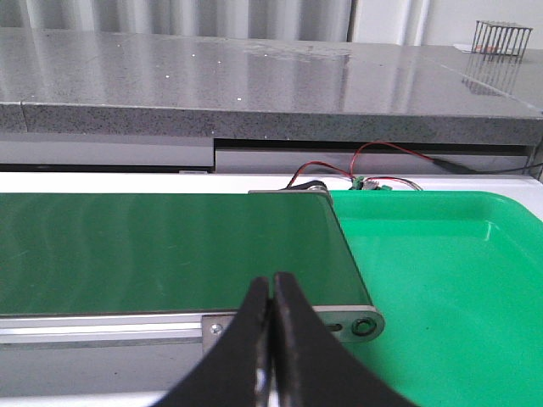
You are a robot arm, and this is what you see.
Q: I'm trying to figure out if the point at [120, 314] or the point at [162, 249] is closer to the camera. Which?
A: Pretty sure it's the point at [120, 314].
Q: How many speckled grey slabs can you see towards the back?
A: There is one speckled grey slab.
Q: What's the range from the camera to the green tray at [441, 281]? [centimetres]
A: Estimated at 39.1 centimetres.
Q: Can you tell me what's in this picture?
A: A flat dark green surface with metal edging sits beside a bright green tray-like area, with red wiring and a speckled grey slab behind them and a blurry dark shape in the foreground.
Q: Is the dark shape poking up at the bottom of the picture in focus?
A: No, it looks blurry.
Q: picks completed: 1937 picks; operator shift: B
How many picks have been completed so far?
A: 1937 picks
